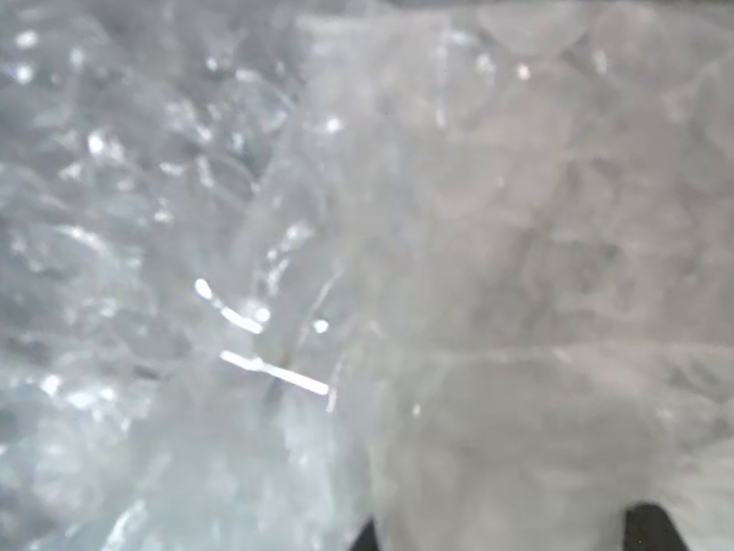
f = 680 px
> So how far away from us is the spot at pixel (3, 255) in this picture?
approximately 3.8 in
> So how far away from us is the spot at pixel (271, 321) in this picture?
approximately 3.8 in
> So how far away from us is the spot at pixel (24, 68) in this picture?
approximately 3.4 in
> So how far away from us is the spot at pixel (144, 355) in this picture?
approximately 4.0 in
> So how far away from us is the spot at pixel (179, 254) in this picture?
approximately 3.7 in
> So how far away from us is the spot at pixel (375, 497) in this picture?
approximately 3.9 in
